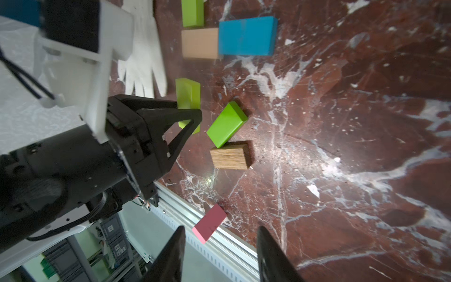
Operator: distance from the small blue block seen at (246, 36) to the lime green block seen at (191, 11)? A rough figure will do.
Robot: 3 in
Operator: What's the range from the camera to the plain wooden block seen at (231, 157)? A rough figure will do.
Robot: 9 in
